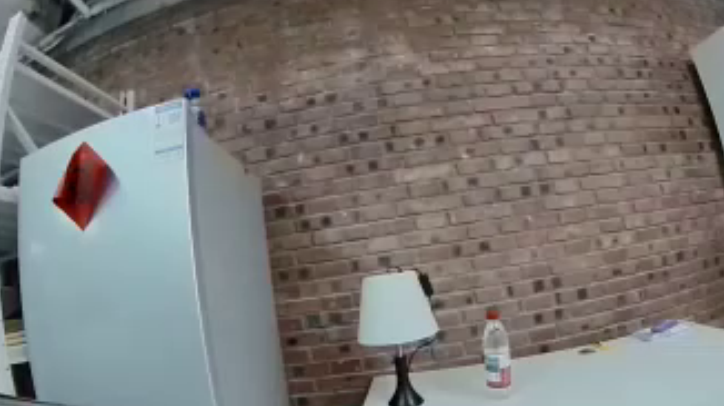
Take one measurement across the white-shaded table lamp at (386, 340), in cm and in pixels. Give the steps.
Physical span ≈ 15.9 cm
Opposite edges: (358, 340), (423, 340)
Apparent span = 423 − 358 = 65 px
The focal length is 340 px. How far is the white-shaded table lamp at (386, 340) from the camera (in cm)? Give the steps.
Distance from the camera = focal length × physical span / apparent span = 340 × 15.9 / 65 = 83.2 cm
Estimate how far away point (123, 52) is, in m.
1.376
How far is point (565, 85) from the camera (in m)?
1.155
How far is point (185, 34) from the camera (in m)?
1.339
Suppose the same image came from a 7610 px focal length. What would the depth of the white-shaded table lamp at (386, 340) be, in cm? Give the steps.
Distance from the camera = focal length × physical span / apparent span = 7610 × 15.9 / 65 = 1861.5 cm
